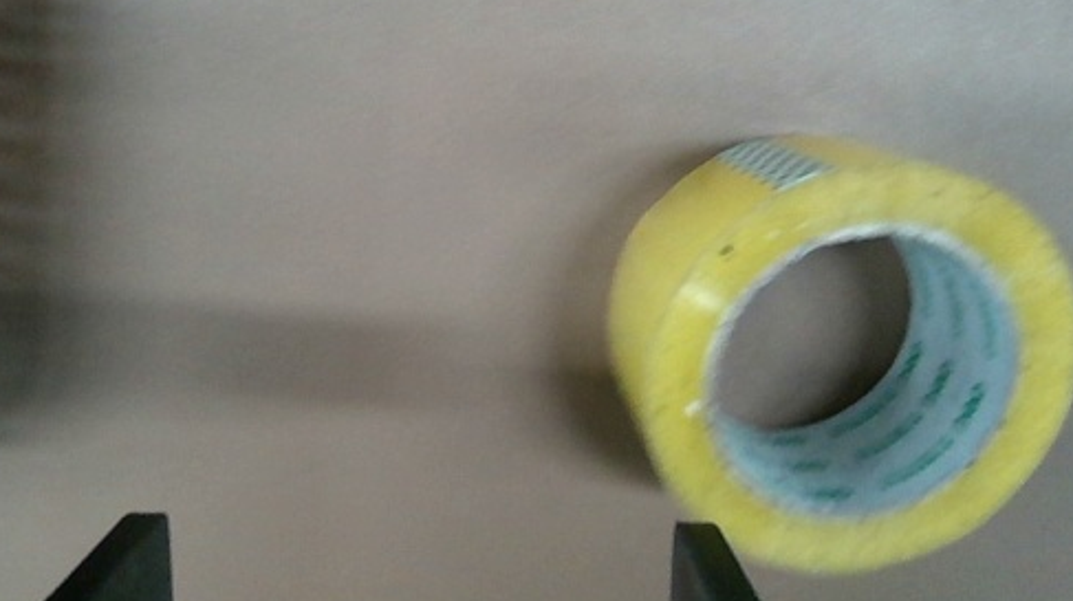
1. Assuming x increases rightward, does the tape have a larger x-coordinate than the image's centre pixel?
Yes.
2. If the left and right halves of the photo were swapped, would the tape end up in the right half?
No.
